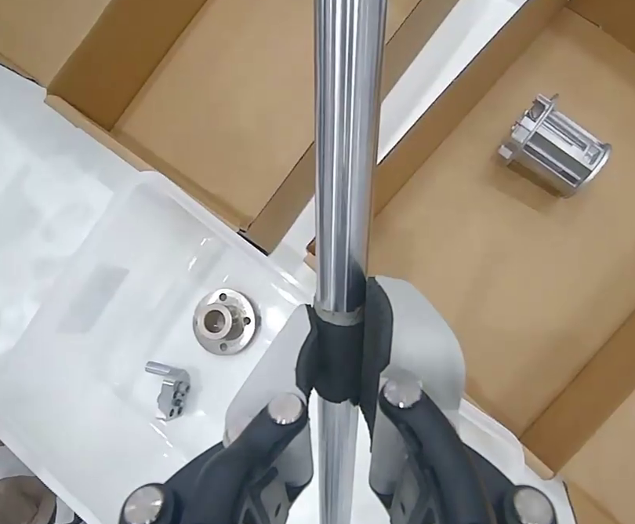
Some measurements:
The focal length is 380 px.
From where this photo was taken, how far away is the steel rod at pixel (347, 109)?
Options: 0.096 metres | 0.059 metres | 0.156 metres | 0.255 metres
0.096 metres

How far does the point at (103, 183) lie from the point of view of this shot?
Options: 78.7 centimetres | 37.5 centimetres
37.5 centimetres

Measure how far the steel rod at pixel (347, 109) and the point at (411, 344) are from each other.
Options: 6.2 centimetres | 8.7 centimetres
6.2 centimetres

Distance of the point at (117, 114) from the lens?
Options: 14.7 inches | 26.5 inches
14.7 inches

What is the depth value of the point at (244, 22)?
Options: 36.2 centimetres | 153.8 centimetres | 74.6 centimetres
36.2 centimetres

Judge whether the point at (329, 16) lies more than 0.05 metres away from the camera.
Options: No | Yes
Yes

